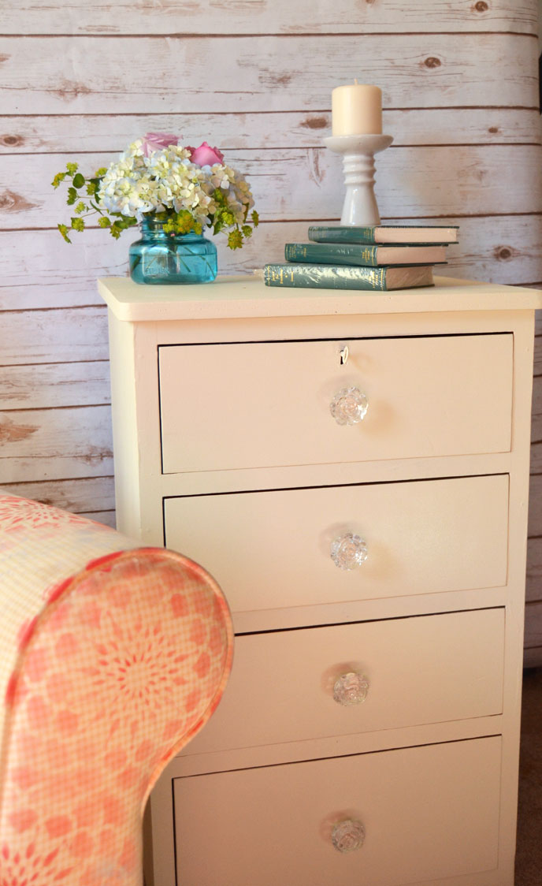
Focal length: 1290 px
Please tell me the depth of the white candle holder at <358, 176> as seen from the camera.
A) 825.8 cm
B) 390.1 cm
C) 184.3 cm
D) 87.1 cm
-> C)
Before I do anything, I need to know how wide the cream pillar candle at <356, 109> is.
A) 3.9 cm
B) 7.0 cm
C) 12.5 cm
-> B)
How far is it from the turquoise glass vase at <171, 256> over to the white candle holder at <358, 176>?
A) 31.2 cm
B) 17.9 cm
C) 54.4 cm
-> A)
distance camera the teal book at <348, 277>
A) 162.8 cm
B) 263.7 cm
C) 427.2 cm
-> A)
